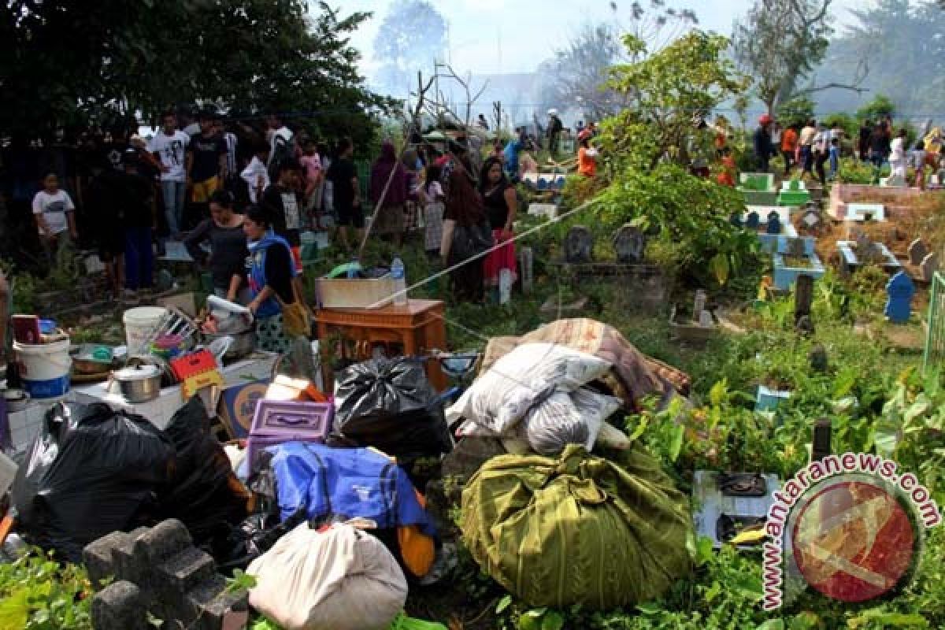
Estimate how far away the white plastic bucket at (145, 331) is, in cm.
562.5
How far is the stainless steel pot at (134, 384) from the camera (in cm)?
495.7
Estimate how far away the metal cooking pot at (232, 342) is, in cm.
582.0
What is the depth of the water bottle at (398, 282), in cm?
629.7
